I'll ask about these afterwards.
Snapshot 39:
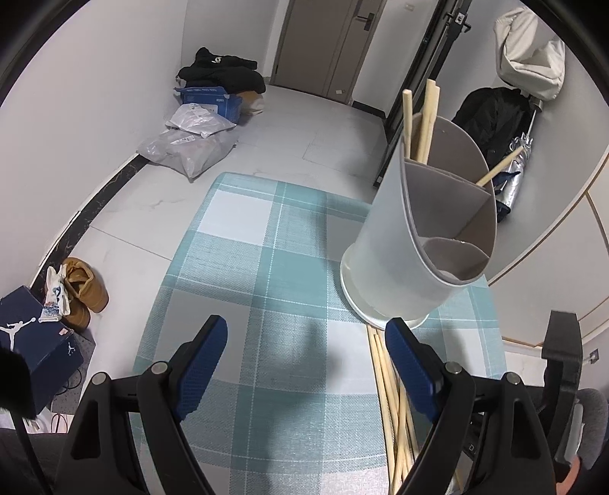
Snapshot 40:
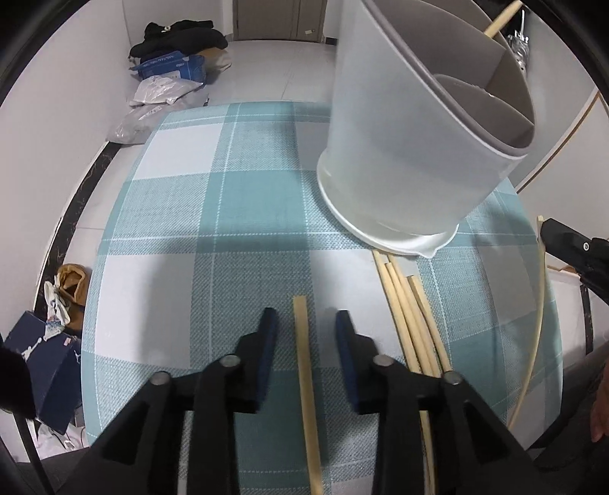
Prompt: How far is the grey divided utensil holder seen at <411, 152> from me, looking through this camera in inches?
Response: 3.0 inches

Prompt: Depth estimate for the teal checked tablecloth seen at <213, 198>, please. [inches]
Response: 6.0 inches

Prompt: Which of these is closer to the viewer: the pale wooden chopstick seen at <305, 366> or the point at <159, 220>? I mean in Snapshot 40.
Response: the pale wooden chopstick seen at <305, 366>

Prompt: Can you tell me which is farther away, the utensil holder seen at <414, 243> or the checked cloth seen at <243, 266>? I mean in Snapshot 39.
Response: the checked cloth

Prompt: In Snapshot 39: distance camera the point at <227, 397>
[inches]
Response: 6.0 inches

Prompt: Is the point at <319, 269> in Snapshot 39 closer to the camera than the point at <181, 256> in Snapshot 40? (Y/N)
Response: N

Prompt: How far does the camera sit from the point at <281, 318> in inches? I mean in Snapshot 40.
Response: 4.9 inches

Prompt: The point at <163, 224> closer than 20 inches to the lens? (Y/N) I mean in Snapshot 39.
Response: N

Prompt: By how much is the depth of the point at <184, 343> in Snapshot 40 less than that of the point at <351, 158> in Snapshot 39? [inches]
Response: 45.3 inches

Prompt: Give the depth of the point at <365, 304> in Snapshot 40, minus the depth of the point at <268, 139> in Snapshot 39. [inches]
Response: -41.5 inches

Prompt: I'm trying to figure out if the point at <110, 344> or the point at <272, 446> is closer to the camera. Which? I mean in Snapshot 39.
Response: the point at <272, 446>

